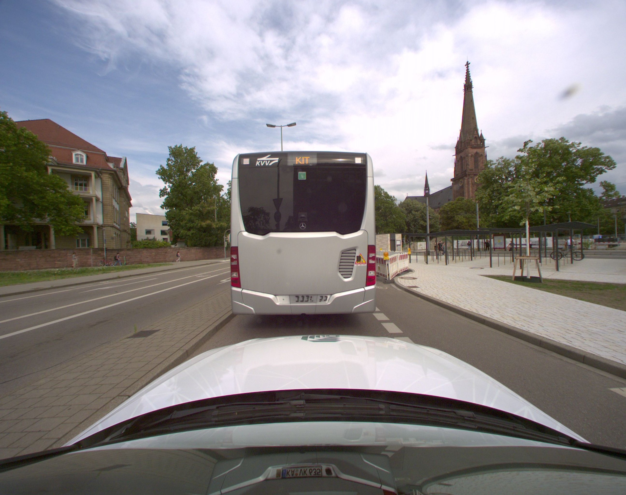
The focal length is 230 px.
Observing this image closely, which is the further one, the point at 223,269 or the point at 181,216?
the point at 181,216

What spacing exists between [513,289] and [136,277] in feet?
72.4

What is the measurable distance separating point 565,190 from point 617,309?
192ft

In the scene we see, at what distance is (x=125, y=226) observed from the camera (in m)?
52.3

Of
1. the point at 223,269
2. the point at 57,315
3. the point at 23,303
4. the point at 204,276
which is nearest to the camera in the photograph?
the point at 57,315

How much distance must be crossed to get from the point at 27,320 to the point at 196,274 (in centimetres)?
1061

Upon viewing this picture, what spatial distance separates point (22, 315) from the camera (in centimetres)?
668

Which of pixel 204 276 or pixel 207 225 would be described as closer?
pixel 204 276

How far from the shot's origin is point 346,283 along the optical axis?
3.93 meters

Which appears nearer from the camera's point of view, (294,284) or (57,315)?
(294,284)

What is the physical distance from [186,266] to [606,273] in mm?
32202

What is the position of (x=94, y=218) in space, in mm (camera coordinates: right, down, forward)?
(-34378, -4129, 36120)

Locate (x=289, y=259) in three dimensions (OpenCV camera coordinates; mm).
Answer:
(-461, 227, 3920)

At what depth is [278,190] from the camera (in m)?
3.95

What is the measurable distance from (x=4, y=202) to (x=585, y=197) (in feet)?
263

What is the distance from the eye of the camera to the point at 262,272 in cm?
394

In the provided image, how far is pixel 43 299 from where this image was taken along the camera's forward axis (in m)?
9.54

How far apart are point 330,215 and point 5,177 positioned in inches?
1414

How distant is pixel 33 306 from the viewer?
8019mm

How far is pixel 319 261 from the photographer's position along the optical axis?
3.97m

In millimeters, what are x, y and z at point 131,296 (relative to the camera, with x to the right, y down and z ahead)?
(-7087, 1886, 8929)

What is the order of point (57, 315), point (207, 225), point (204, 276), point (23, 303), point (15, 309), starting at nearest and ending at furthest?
1. point (57, 315)
2. point (15, 309)
3. point (23, 303)
4. point (204, 276)
5. point (207, 225)

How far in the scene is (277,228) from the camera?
13.0 ft
